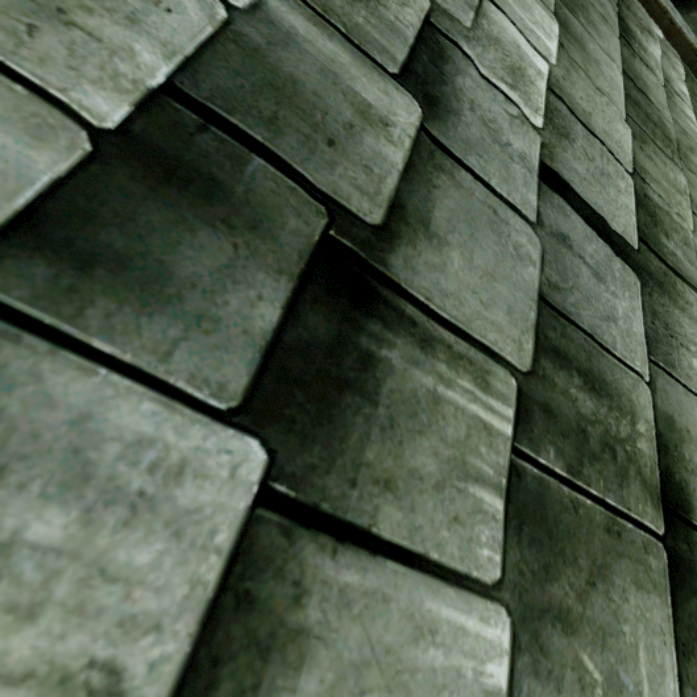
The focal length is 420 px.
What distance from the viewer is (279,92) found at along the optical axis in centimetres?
129

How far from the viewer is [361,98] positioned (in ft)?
4.88

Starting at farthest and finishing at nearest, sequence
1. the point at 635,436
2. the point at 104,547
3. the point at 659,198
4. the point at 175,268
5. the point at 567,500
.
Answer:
the point at 659,198, the point at 635,436, the point at 567,500, the point at 175,268, the point at 104,547

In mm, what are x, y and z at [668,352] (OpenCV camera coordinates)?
(1620, 26, 2109)

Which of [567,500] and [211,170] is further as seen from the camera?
[567,500]

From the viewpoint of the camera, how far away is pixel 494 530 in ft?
3.62

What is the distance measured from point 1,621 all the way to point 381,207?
126 cm

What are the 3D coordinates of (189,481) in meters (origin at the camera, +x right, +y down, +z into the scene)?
(-0.29, 0.25, 0.77)

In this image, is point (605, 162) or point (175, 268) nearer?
point (175, 268)

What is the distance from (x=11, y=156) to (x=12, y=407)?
487mm

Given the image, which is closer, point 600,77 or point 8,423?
point 8,423

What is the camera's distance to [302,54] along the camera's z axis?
1410 millimetres

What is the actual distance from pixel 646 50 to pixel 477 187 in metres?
4.26

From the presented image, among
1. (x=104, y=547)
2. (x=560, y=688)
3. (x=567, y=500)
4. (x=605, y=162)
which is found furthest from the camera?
(x=605, y=162)

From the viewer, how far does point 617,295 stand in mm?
2013

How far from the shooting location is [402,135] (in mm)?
1527

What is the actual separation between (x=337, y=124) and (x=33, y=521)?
1.30m

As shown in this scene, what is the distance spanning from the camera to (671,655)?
1302 millimetres

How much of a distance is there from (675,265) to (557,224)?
49.1 inches

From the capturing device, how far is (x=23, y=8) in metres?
0.96

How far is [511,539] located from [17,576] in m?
1.10

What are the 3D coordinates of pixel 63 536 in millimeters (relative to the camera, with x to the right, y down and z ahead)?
(-446, 297, 653)

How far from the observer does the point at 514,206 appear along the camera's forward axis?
1.78 metres
